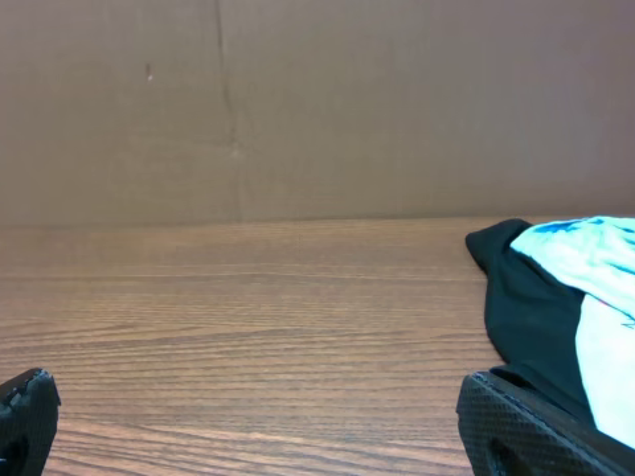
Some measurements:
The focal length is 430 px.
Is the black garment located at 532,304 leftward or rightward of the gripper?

right

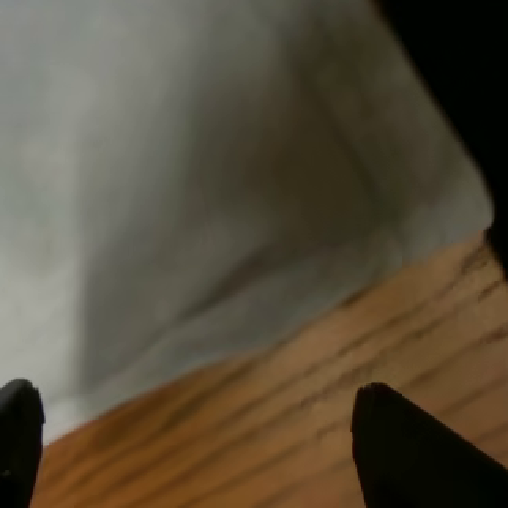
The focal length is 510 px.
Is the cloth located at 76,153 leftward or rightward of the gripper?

left

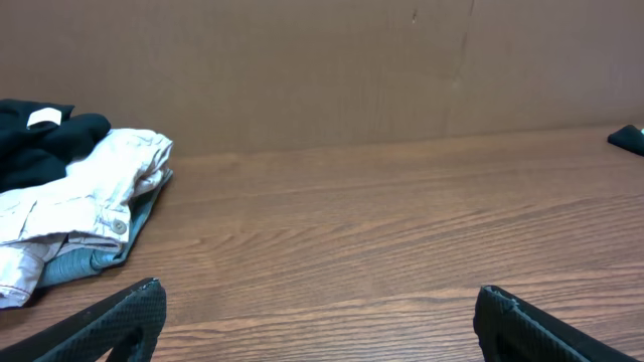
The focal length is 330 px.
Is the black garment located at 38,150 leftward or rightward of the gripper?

left

